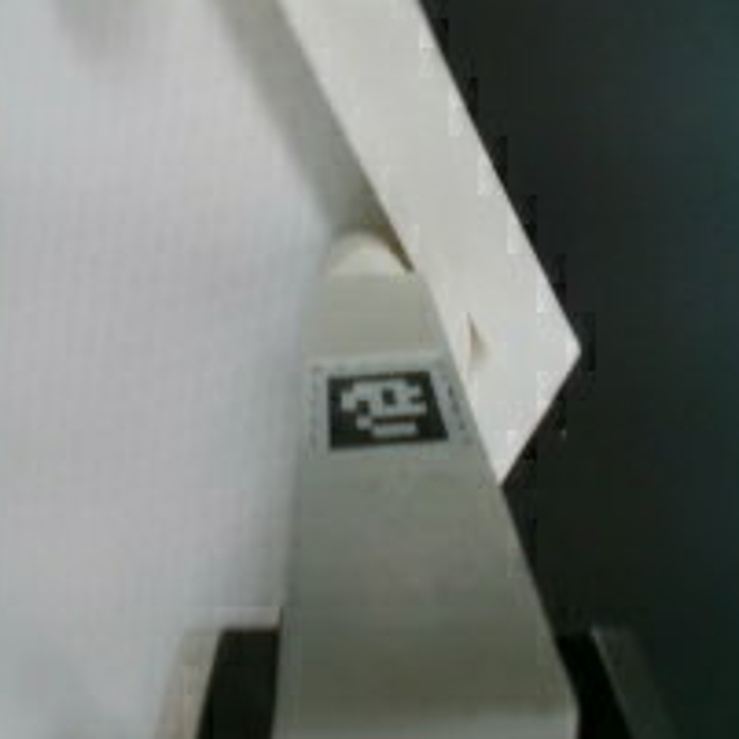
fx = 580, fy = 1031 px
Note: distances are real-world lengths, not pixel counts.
direct distance the spot at pixel (x=557, y=579)–the spot at pixel (x=538, y=391) - 0.059 m.
depth of the spot at pixel (x=174, y=582) - 0.199 m.
distance from the spot at pixel (x=439, y=9) to the spot at pixel (x=9, y=115) - 0.131 m.
farther object (the spot at pixel (x=354, y=1) | the spot at pixel (x=439, y=9)) - The spot at pixel (x=439, y=9).
3D distance between the spot at pixel (x=207, y=420) and the spot at pixel (x=354, y=1) - 0.090 m.
depth to the spot at pixel (x=538, y=391) - 0.174 m.
